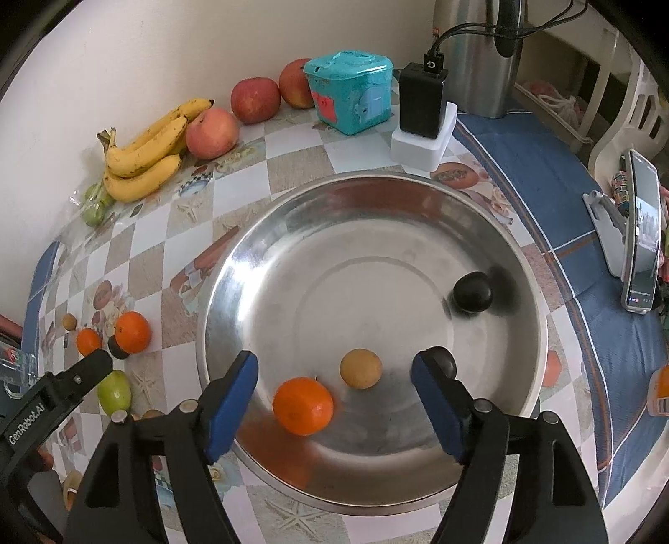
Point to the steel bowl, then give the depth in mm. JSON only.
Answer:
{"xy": [234, 268], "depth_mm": 180}

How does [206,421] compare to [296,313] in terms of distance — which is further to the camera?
[296,313]

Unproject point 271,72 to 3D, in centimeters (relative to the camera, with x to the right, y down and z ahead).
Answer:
(-9.9, -34.8, 29.7)

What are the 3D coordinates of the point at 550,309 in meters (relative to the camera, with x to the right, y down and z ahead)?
(0.176, 0.017, 0.152)

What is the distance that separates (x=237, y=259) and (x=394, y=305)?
12.0cm

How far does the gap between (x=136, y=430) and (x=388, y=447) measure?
5.68 inches

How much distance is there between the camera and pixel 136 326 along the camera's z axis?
18.1 cm

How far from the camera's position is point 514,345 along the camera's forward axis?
137mm

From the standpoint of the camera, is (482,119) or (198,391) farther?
(482,119)

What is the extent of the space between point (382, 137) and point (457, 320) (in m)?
0.213

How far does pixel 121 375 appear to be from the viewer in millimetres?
170

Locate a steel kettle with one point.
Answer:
[480, 58]

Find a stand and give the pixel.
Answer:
[605,236]

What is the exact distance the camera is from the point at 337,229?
0.204 meters

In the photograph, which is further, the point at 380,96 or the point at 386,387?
the point at 380,96

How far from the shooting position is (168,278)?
22.1 centimetres

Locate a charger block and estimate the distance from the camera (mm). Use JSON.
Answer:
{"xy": [422, 104], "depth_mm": 167}

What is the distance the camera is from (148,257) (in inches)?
9.36

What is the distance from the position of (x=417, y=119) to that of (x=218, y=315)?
0.759 ft

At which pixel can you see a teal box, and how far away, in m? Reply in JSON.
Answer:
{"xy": [349, 90], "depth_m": 0.200}

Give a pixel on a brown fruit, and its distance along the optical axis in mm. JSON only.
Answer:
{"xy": [360, 369], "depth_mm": 145}

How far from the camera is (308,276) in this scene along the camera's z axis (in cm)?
19.6

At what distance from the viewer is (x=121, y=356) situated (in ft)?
0.612
